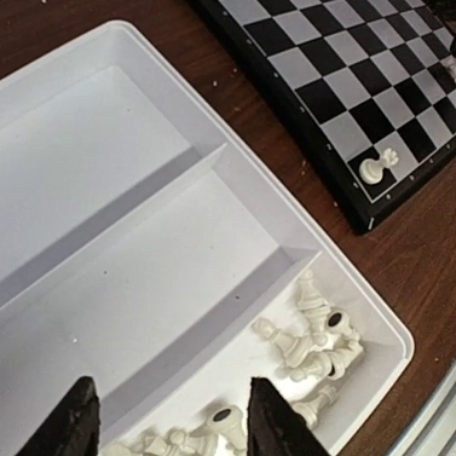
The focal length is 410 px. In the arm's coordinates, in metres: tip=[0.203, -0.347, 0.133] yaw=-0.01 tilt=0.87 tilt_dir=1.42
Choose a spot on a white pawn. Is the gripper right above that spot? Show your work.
White pawn: pixel (327, 398)
Spot straight below the gripper: (136, 378)
Error right in the picture ≈ 0.107 m
Error up in the picture ≈ -0.016 m
Picture right, in the arm's axes = (cos(yaw), sin(yaw)) = (cos(-0.01), sin(-0.01)) = (1.000, -0.010)
Picture up, in the arm's axes = (-sin(yaw), cos(yaw)) = (0.010, 1.000)
Move = error right * picture right + error up * picture up = 0.107 * (1.000, -0.010) + (-0.016) * (0.010, 1.000) = (0.107, -0.017) m
Target = tip + move = (0.203, -0.347) + (0.107, -0.017) = (0.310, -0.364) m
Length of the move = sqrt(0.107^2 + (-0.017)^2) = 0.108 m
Lined up (within 0.02 m)? 0.108 >= 0.02, so no
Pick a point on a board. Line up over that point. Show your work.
Board: pixel (341, 46)
Spot straight below the gripper: (136, 378)
Error right in the picture ≈ 0.155 m
Error up in the picture ≈ 0.241 m
Picture right, in the arm's axes = (cos(yaw), sin(yaw)) = (cos(-0.01), sin(-0.01)) = (1.000, -0.010)
Picture up, in the arm's axes = (-sin(yaw), cos(yaw)) = (0.010, 1.000)
Move = error right * picture right + error up * picture up = 0.155 * (1.000, -0.010) + 0.241 * (0.010, 1.000) = (0.157, 0.239) m
Target = tip + move = (0.203, -0.347) + (0.157, 0.239) = (0.360, -0.108) m
Length of the move = sqrt(0.157^2 + 0.239^2) = 0.286 m
Lined up before moving (within 0.02 m)? 0.286 >= 0.02, so no
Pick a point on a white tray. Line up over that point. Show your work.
White tray: pixel (78, 225)
Spot straight below the gripper: (136, 378)
Error right in the picture ≈ -0.037 m
Error up in the picture ≈ 0.084 m
Picture right, in the arm's axes = (cos(yaw), sin(yaw)) = (cos(-0.01), sin(-0.01)) = (1.000, -0.010)
Picture up, in the arm's axes = (-sin(yaw), cos(yaw)) = (0.010, 1.000)
Move = error right * picture right + error up * picture up = -0.037 * (1.000, -0.010) + 0.084 * (0.010, 1.000) = (-0.036, 0.084) m
Target = tip + move = (0.203, -0.347) + (-0.036, 0.084) = (0.167, -0.263) m
Length of the move = sqrt((-0.036)^2 + 0.084^2) = 0.091 m
Lined up before moving (within 0.02 m)? 0.091 >= 0.02, so no
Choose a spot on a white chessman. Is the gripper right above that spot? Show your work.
White chessman: pixel (370, 168)
Spot straight below the gripper: (136, 378)
Error right in the picture ≈ 0.149 m
Error up in the picture ≈ 0.125 m
Picture right, in the arm's axes = (cos(yaw), sin(yaw)) = (cos(-0.01), sin(-0.01)) = (1.000, -0.010)
Picture up, in the arm's axes = (-sin(yaw), cos(yaw)) = (0.010, 1.000)
Move = error right * picture right + error up * picture up = 0.149 * (1.000, -0.010) + 0.125 * (0.010, 1.000) = (0.150, 0.124) m
Target = tip + move = (0.203, -0.347) + (0.150, 0.124) = (0.353, -0.223) m
Length of the move = sqrt(0.150^2 + 0.124^2) = 0.195 m
Lined up (within 0.02 m)? 0.195 >= 0.02, so no
